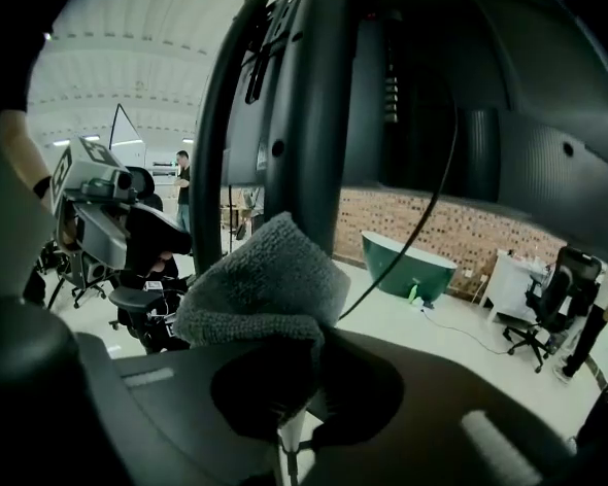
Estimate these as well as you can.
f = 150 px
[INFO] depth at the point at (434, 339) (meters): 0.962
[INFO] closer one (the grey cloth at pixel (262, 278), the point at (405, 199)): grey cloth at pixel (262, 278)
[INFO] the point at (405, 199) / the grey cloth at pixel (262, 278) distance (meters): 2.419
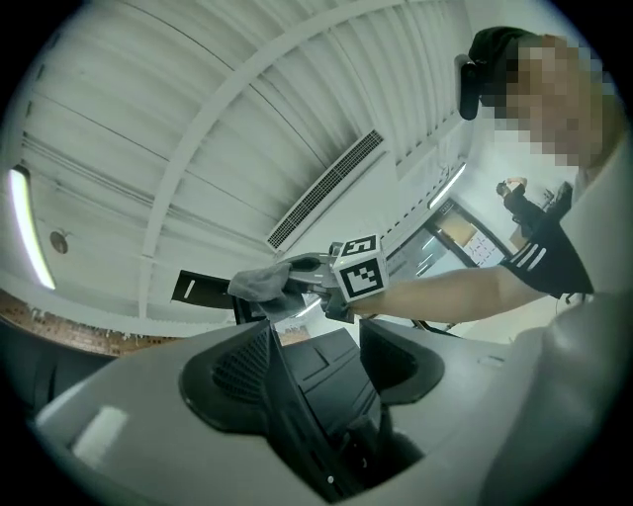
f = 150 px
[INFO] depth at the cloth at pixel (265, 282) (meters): 0.223
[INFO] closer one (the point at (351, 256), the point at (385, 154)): point at (351, 256)
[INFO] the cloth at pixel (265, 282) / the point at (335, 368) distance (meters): 0.409
